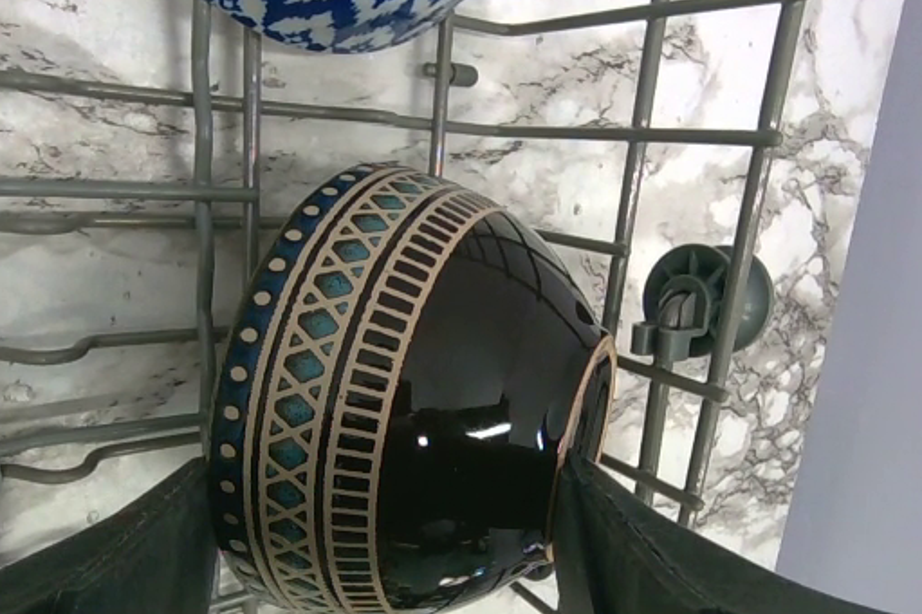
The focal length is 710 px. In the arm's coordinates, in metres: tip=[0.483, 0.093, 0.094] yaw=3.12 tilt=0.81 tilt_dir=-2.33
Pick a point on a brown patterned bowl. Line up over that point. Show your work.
Brown patterned bowl: at (417, 363)
Spot straight below the gripper: (398, 475)
Offset right in the picture ≈ -0.005 m (measured in the arm's xy plane; from this camera angle, the point appears right of the landing spot)
Offset up in the picture ≈ 0.029 m
Picture right, in the arm's axes = (cos(yaw), sin(yaw)) = (cos(3.12), sin(3.12)) = (-1.000, 0.022)
Picture up, in the arm's axes = (-sin(yaw), cos(yaw)) = (-0.022, -1.000)
Move = offset right × picture right + offset up × picture up = -0.005 × (-1.000, 0.022) + 0.029 × (-0.022, -1.000) = (0.004, -0.029) m
Target = tip + move = (0.483, 0.093) + (0.004, -0.029) = (0.487, 0.064) m
Distance to move = √(0.004² + (-0.029)²) = 0.029 m
Lined up before the move (within 0.02 m)? 0.029 ≥ 0.02, so no
